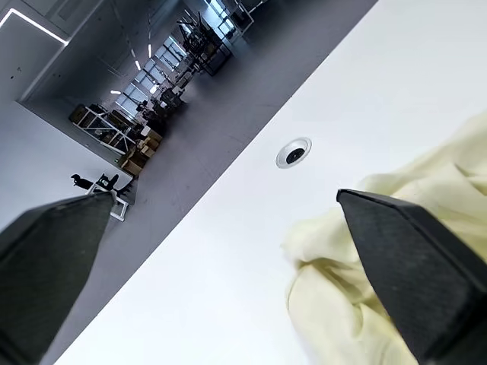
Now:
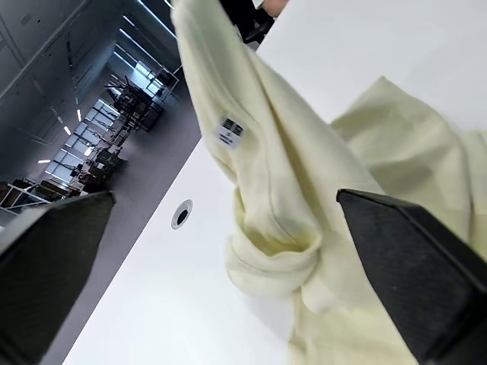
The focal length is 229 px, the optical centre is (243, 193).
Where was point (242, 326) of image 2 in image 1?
hidden
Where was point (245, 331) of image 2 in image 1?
hidden
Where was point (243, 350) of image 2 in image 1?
hidden
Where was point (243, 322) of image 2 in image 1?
hidden
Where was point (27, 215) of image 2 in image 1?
on the gripper
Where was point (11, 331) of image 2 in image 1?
on the gripper
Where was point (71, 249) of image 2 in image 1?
on the gripper
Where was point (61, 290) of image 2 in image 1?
on the gripper
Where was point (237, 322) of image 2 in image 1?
hidden
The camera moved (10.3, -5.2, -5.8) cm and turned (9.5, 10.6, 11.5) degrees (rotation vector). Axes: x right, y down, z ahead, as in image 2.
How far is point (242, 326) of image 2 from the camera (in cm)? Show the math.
Match in image 1: hidden, so can't triangulate
Depth: about 22.3 cm
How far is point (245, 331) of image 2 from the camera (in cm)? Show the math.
Match in image 1: hidden, so can't triangulate
Depth: about 21.8 cm
